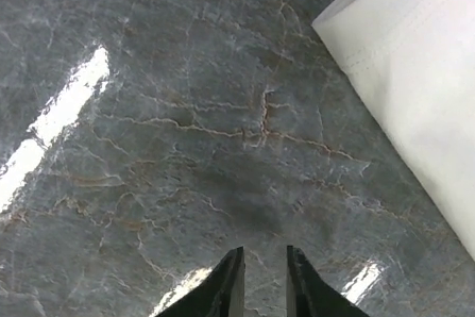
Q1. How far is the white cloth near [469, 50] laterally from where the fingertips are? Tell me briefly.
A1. That's 78 millimeters to the right.

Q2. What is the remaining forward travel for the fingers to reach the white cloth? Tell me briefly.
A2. 65 millimeters along the approach axis.

